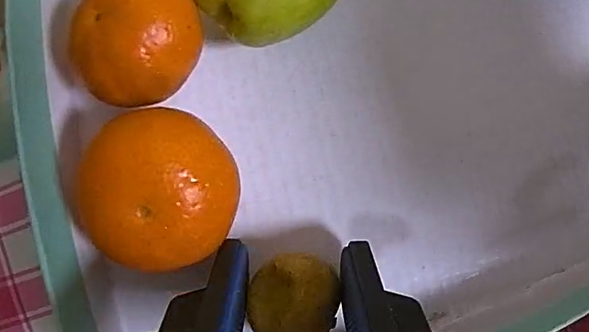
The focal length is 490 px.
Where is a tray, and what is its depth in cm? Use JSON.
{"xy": [463, 119], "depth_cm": 14.0}
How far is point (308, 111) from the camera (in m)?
0.14
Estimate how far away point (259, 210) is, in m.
0.13
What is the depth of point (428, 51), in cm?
14.4
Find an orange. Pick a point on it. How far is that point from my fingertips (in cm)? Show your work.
Where the fingertips would meet: pixel (286, 252), depth ~ 13.1 cm
Orange: pixel (158, 184), depth ~ 9.7 cm
Forward = object depth - fingertip depth = 9.7 - 13.1 = -3.4 cm
Right of the fingertips ~ -2.6 cm
Down from the fingertips ~ -2.3 cm
Total distance = sqrt(forward**2 + right**2 + down**2) = sqrt((-3.4)**2 + (-2.6)**2 + (-2.3)**2) = 4.9 cm
